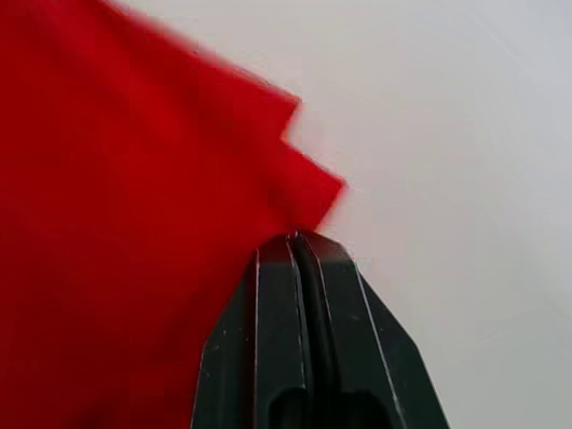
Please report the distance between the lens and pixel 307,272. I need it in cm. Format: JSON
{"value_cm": 7.4}

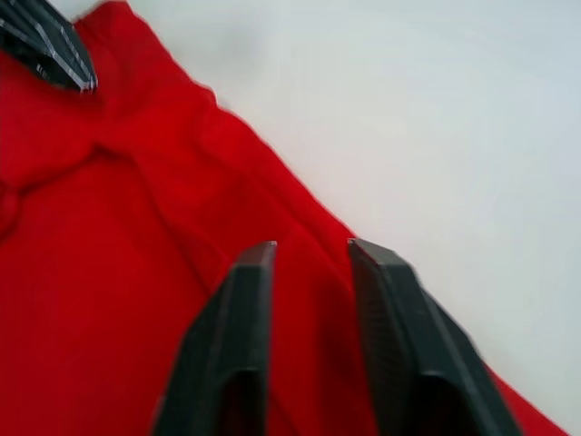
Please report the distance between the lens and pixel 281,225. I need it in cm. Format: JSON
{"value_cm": 12.4}

